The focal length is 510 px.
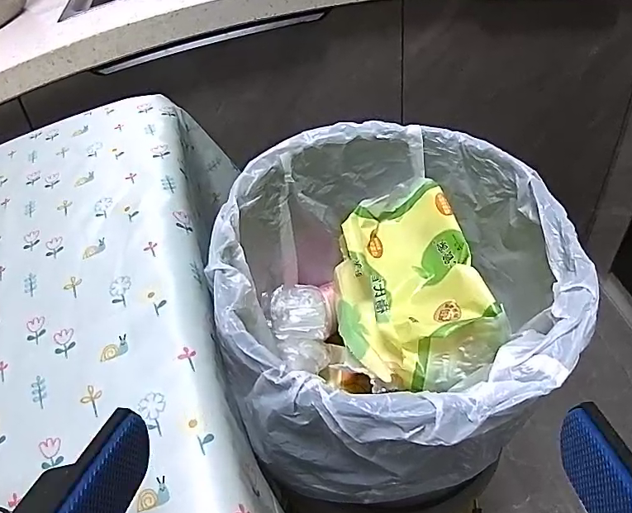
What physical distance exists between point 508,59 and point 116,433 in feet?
2.587

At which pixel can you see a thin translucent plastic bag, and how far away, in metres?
(568, 287), 0.288 metres

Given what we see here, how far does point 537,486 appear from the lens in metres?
0.870

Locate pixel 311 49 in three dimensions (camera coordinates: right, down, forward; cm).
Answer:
(-0.9, -26.9, 63.1)

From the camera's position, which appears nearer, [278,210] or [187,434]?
[187,434]

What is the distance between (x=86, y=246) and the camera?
14.29 inches

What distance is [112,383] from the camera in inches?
10.92

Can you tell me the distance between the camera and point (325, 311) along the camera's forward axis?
0.415m

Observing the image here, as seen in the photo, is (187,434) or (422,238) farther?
(422,238)

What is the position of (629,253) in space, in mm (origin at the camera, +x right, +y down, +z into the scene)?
(715, -12, 1020)

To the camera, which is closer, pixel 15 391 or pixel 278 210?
pixel 15 391

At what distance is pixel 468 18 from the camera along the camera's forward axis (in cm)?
65.2

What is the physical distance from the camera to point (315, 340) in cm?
39.5

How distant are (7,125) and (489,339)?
2.011 ft

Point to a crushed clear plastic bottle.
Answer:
[300, 324]

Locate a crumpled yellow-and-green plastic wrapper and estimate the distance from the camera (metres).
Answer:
(420, 287), 0.376 metres

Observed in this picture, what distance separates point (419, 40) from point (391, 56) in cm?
4.7

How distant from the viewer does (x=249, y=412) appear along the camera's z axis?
0.981 feet

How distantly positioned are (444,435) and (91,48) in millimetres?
550

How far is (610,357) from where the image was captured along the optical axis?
1.029 metres
